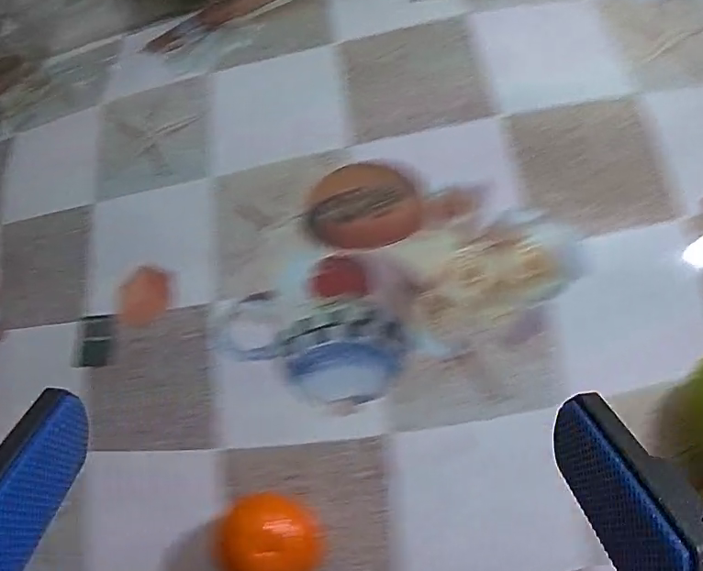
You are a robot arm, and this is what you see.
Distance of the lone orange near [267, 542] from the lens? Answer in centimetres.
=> Around 16.9 cm
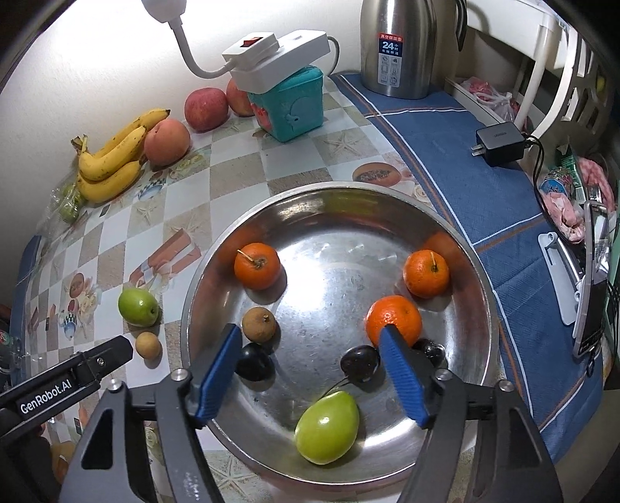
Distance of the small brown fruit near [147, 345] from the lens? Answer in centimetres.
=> Around 16.7 cm
